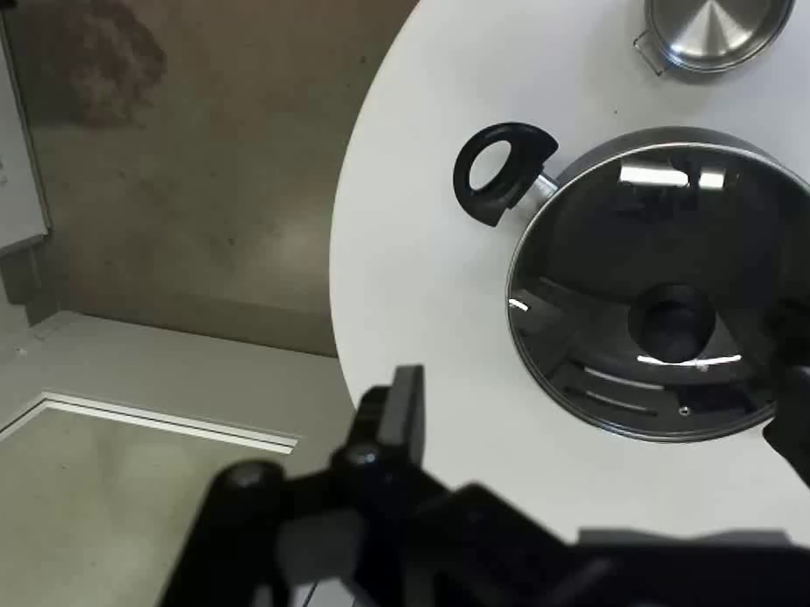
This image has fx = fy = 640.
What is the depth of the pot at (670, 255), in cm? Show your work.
Actual size: about 26.0 cm
Edges: (648, 439), (657, 128)
Size in the image = sqrt((657 - 648)^2 + (439 - 128)^2) = 311 px
Distance = focal length * actual size / size in the image = 640 * 26.0 / 311 = 53.5 cm
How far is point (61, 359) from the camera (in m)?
1.682
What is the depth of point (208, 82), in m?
1.518
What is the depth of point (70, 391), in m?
1.553
